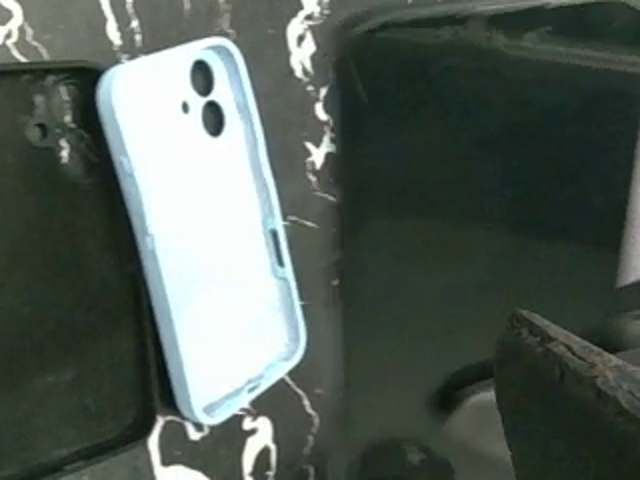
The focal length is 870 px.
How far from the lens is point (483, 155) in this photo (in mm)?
184

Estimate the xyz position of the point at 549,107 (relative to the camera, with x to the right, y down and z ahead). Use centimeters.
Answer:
(4.7, -2.7, 18.2)

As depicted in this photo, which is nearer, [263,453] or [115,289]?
[115,289]

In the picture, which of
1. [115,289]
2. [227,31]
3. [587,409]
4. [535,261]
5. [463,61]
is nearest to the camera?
[587,409]

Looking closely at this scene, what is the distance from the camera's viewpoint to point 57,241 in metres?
0.316

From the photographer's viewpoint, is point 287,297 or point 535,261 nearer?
point 535,261

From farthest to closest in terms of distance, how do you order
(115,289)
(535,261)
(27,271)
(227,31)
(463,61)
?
(227,31) → (115,289) → (27,271) → (535,261) → (463,61)

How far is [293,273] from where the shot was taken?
40.9cm

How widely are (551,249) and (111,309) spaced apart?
191 mm

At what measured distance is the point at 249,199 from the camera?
38.3cm

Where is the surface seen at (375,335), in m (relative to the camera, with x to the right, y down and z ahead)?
(0.012, 0.022, 0.201)

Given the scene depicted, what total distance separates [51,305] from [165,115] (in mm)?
87

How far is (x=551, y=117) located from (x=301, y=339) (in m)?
0.237

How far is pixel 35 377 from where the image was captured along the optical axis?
31.2 centimetres

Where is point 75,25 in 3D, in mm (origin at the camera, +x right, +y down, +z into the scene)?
(-94, -82, 323)

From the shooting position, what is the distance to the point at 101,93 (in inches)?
12.25

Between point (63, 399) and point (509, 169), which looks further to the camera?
point (63, 399)

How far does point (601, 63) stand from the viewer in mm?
180

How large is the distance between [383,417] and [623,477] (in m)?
0.111

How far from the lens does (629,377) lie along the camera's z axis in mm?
114

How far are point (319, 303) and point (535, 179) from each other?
0.241 meters

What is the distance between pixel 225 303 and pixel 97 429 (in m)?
0.076

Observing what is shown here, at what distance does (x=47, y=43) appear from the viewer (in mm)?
315
